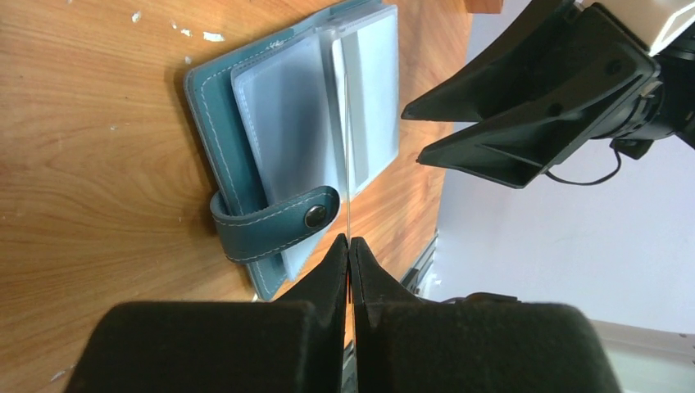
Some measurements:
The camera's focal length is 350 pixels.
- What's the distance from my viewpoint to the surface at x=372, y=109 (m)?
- 0.198 meters
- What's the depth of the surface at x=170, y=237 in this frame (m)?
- 0.113 meters
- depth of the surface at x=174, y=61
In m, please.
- 0.102 meters
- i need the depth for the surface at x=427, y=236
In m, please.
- 0.615 meters
